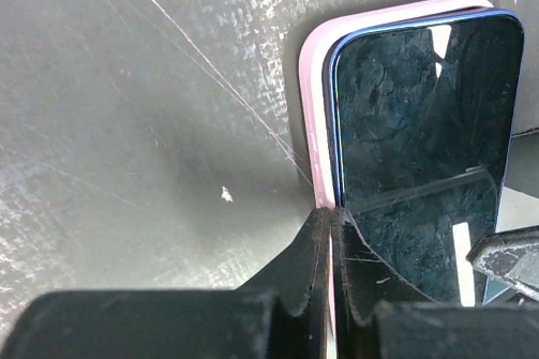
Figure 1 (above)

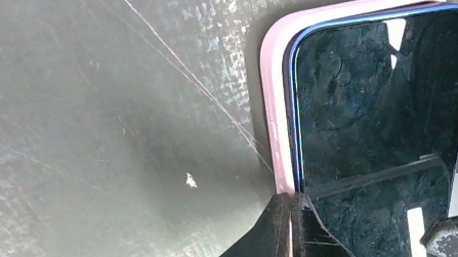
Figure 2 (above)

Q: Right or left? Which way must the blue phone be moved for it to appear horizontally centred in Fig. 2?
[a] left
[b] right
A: a
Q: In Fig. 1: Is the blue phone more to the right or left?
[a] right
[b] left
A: a
